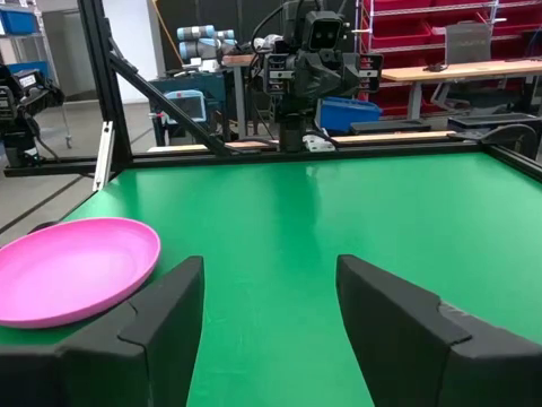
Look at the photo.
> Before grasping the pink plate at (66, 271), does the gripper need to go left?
Yes
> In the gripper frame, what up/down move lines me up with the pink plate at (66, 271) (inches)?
Down by 6.3 inches
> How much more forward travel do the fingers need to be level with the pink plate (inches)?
10.4 inches
